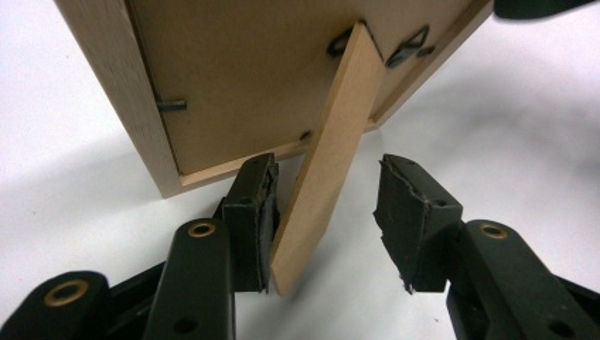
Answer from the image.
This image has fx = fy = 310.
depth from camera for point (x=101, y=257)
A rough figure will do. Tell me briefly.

Estimated at 12 centimeters.

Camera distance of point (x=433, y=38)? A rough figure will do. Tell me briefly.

Its depth is about 12 centimeters.

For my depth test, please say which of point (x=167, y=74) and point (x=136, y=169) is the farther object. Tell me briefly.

point (x=136, y=169)

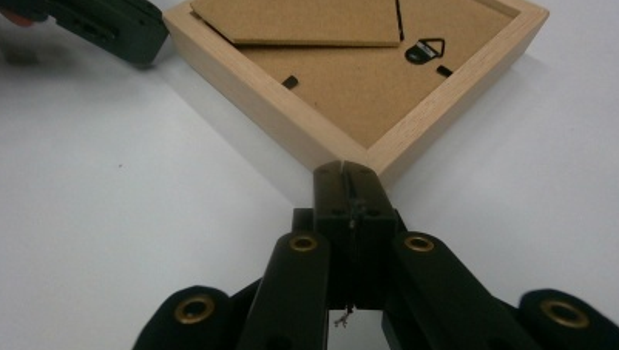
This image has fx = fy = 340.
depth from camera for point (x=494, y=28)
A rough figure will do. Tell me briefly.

Estimated at 14 centimeters.

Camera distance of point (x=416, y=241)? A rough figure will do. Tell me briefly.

Its depth is about 7 centimeters.

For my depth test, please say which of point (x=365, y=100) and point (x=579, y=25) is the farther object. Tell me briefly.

point (x=579, y=25)

